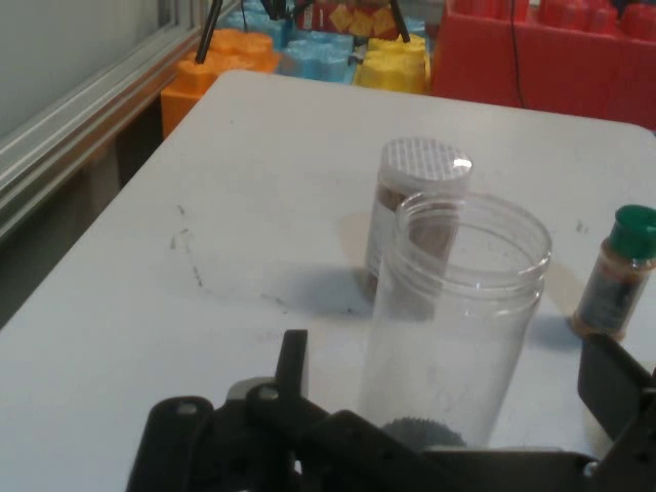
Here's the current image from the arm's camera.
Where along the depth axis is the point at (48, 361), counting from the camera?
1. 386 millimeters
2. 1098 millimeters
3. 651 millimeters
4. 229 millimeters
1
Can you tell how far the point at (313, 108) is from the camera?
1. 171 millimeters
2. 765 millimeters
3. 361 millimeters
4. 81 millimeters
2
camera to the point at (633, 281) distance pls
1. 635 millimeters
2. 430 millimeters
2
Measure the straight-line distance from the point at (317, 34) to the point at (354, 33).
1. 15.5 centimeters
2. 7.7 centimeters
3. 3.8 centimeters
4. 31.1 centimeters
2
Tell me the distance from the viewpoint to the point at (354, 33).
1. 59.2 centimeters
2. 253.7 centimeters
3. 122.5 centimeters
3
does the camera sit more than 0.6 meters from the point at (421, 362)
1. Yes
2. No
2
